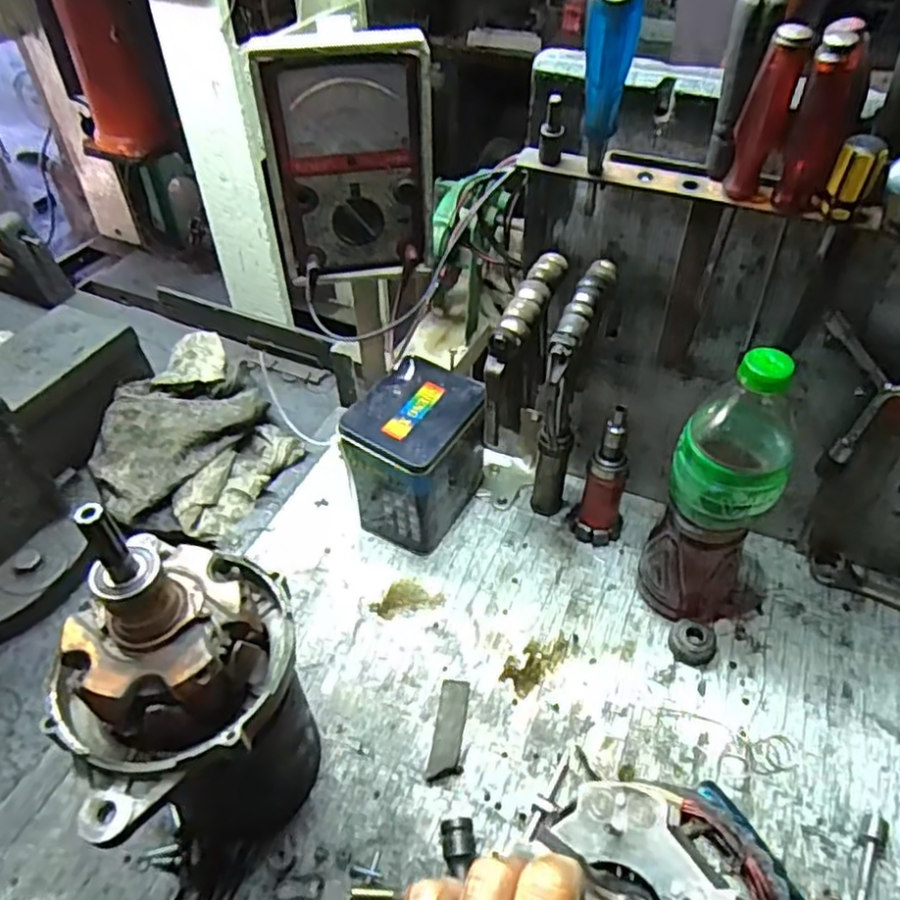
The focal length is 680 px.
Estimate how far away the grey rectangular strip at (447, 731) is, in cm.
54.6
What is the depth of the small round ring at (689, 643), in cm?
58.3
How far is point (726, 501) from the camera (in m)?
0.490
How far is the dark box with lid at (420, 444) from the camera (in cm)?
66.5
